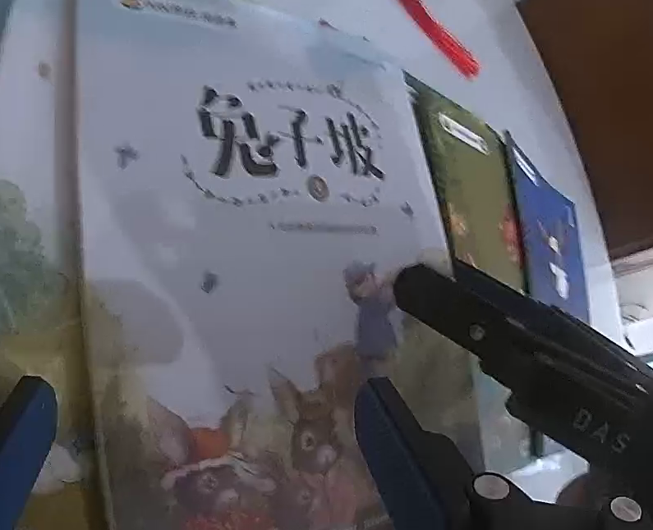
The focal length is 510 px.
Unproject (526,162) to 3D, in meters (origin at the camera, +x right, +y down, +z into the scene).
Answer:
(0.165, -0.079, 0.380)

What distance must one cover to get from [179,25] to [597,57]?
580 millimetres

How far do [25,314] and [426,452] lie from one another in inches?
3.85

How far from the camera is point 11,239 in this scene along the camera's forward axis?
0.362 ft

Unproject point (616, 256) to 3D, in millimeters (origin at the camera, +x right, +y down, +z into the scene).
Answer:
(362, -8, 549)

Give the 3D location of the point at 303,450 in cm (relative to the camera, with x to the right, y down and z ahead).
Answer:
(-0.5, 5.9, 15.4)

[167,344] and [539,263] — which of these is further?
[539,263]

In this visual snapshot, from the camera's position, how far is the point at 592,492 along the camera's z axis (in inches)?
6.62

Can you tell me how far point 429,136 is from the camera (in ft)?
0.92

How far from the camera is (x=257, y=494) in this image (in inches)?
5.46

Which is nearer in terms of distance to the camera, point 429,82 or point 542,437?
point 542,437

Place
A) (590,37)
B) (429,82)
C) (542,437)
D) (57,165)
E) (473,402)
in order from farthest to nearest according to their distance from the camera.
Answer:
(590,37) → (429,82) → (542,437) → (473,402) → (57,165)

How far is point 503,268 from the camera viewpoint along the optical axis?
29.9cm

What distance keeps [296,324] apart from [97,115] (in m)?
0.09

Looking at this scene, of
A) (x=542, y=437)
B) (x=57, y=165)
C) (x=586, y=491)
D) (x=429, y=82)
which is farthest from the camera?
(x=429, y=82)

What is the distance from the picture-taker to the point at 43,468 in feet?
0.34

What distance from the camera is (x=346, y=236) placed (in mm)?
189

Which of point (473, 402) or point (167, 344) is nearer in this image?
point (167, 344)

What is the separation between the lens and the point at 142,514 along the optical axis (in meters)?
0.11

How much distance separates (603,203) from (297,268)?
0.53 metres

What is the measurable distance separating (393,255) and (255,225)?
0.07 m

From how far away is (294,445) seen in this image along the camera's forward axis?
0.498 ft

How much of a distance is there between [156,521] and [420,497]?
3.03 inches
